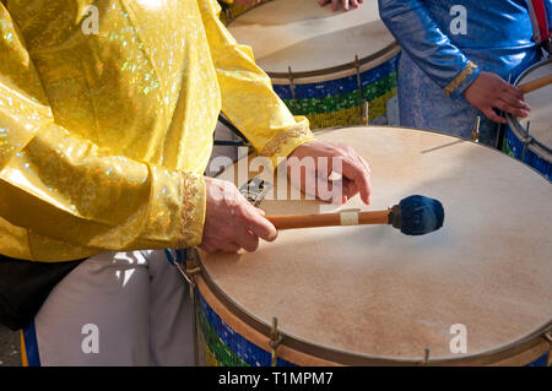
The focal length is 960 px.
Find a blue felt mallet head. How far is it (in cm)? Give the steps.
Pixel: (417, 215)
Opposite edges: (389, 217), (443, 213)
Size in pixels = sqrt((443 - 389)**2 + (217 - 213)**2) = 54 px
Physical size ~ 7.1 cm
Distance from the camera = focal length * physical size / size in pixels = 960 * 7.1 / 54 = 126.2 cm
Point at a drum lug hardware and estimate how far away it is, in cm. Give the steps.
Pixel: (275, 340)
Opposite edges: (274, 365), (275, 316)
Size in pixels = sqrt((275 - 274)**2 + (365 - 316)**2) = 49 px
Physical size ~ 5.8 cm
Distance from the camera = focal length * physical size / size in pixels = 960 * 5.8 / 49 = 113.6 cm
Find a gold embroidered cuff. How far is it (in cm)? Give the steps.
Pixel: (191, 210)
Opposite edges: (188, 246), (194, 174)
Size in pixels = sqrt((194 - 188)**2 + (246 - 174)**2) = 72 px
Physical size ~ 9.2 cm
Distance from the camera = focal length * physical size / size in pixels = 960 * 9.2 / 72 = 122.7 cm
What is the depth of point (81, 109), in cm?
118.6
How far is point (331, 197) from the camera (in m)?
1.357
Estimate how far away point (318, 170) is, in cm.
138.5
